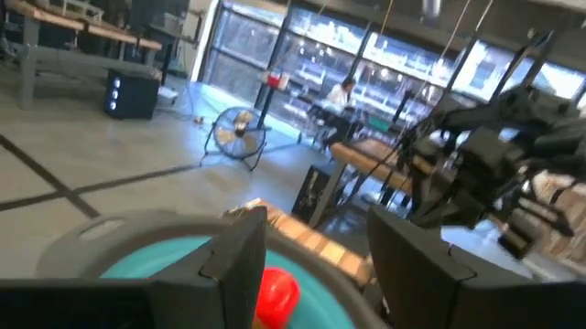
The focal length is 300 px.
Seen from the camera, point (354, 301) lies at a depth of 9.0 in.
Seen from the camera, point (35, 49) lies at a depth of 100.0 in.
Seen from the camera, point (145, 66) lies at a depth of 138.1 in.
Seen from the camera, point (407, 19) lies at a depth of 157.4 in.
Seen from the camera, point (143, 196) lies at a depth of 83.0 in.
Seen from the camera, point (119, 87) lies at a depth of 119.6 in.
